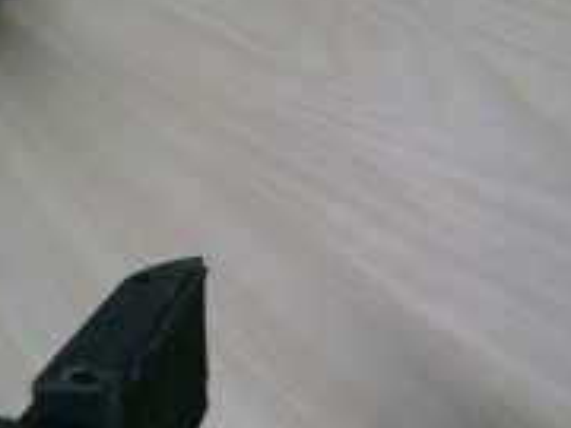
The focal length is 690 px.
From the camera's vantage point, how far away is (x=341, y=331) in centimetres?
16.4

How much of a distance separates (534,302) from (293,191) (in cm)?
7.6

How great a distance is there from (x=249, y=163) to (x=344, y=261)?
52 mm

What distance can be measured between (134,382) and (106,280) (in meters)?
0.14

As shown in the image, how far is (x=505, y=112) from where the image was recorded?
0.18m

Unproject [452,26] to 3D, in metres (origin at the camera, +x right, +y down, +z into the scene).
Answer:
(0.051, -0.057, 0.209)

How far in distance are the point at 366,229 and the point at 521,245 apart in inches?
1.58

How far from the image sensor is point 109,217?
223 millimetres

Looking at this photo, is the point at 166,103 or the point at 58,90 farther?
the point at 58,90

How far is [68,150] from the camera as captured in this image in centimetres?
25.3

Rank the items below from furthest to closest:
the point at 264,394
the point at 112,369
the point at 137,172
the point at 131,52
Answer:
1. the point at 131,52
2. the point at 137,172
3. the point at 264,394
4. the point at 112,369

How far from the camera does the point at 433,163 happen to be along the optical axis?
0.18 meters

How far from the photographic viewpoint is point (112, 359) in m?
0.07

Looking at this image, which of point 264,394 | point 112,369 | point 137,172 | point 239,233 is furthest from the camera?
point 137,172

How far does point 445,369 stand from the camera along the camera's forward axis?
0.15 meters

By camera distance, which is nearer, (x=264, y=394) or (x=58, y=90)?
(x=264, y=394)

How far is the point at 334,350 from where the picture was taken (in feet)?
0.53

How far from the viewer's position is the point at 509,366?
5.58 inches

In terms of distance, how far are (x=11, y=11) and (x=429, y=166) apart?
241 millimetres

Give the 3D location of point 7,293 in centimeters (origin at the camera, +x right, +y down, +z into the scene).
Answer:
(-8.6, 2.5, 22.2)

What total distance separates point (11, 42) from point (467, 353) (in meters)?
0.26

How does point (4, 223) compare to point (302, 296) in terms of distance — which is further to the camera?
point (4, 223)

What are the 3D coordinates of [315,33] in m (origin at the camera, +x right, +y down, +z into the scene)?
(0.011, -0.060, 0.234)
